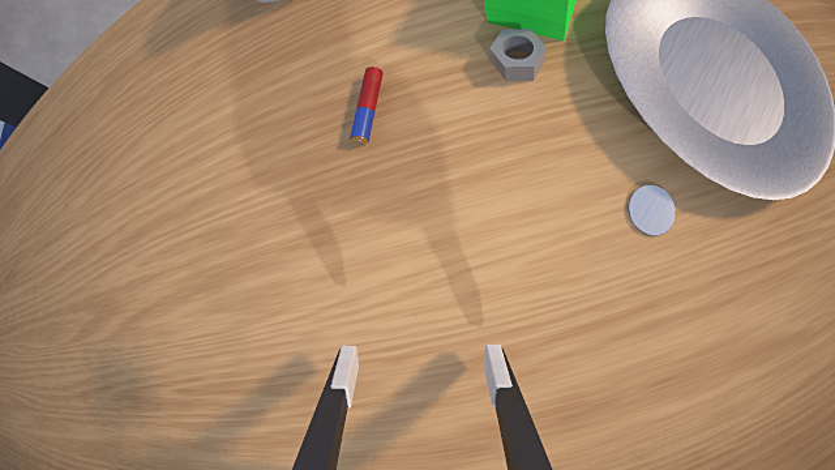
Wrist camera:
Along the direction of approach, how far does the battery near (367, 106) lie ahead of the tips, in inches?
Along the tool axis, the battery near (367, 106) sits beyond the tool tip by 3in.
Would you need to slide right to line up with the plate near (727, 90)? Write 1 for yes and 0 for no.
1
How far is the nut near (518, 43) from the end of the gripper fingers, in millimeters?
The straight-line distance between the gripper tips and the nut near (518, 43) is 166mm.
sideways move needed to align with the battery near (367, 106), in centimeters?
The left-right offset of the battery near (367, 106) with respect to the end effector is 3cm left.
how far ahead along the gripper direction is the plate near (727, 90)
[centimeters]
Along the gripper's pointing direction, the plate near (727, 90) lies ahead of the fingertips by 5cm.
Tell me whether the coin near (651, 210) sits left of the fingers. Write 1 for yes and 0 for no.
0
